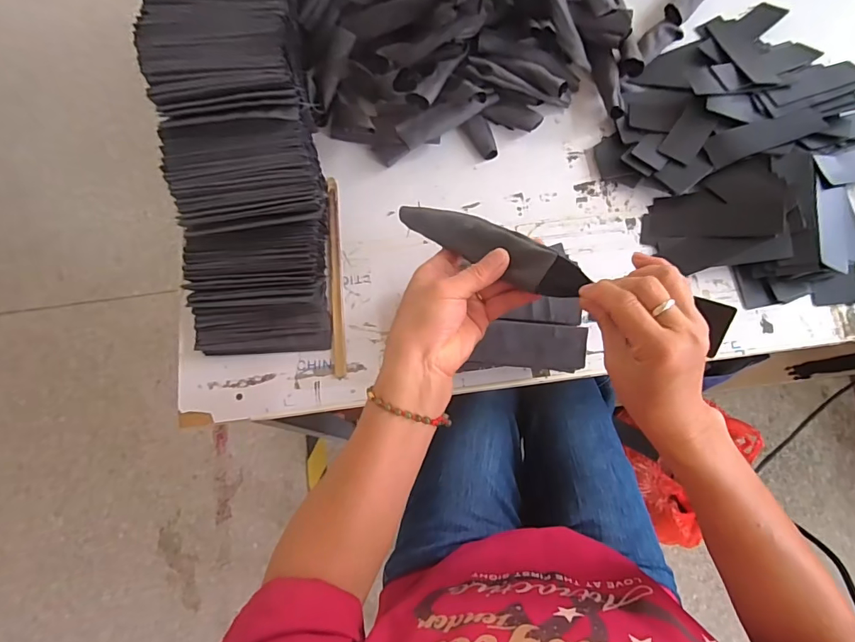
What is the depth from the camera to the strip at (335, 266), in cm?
57.8
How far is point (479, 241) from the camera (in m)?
0.371
